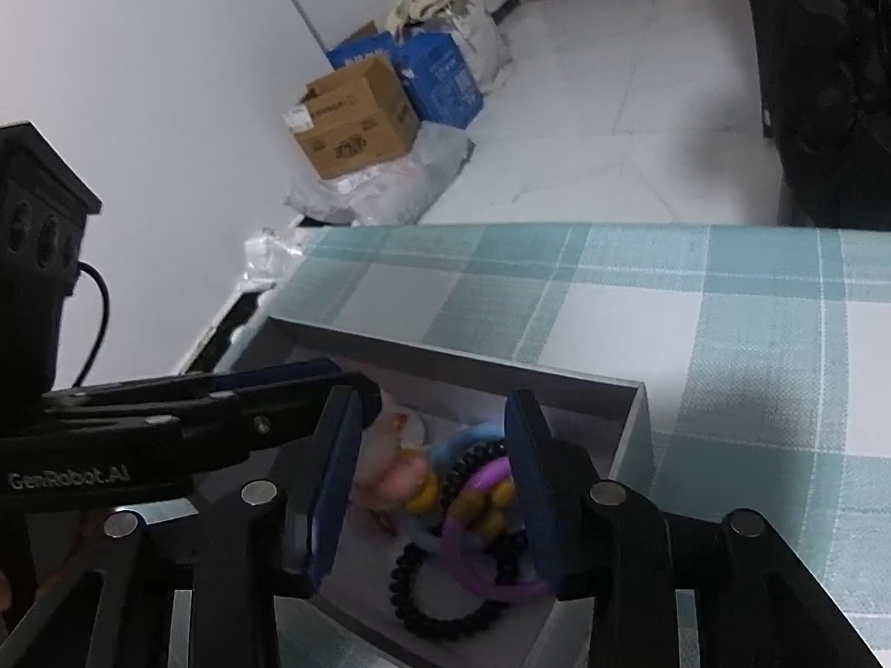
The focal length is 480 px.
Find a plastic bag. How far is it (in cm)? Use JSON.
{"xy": [397, 191], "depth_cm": 107.4}
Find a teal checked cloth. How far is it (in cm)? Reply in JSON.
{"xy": [806, 373], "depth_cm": 14.7}
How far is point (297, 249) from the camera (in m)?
1.08
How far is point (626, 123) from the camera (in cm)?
106.8
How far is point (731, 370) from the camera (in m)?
0.17
